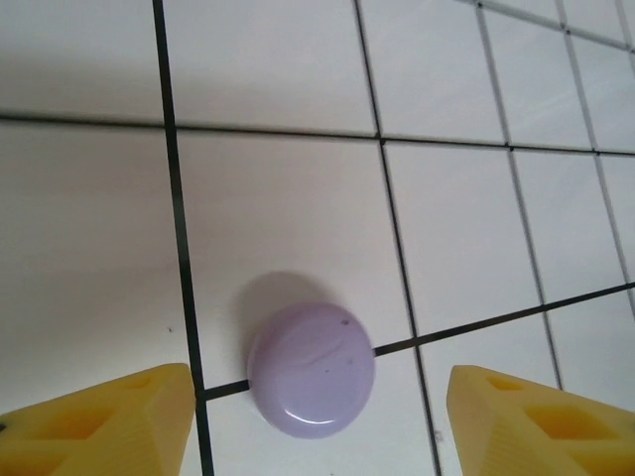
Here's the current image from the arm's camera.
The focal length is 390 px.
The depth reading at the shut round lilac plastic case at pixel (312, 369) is 137 millimetres.
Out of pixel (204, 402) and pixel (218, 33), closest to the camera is pixel (204, 402).
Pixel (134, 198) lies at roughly 140 millimetres from the camera.
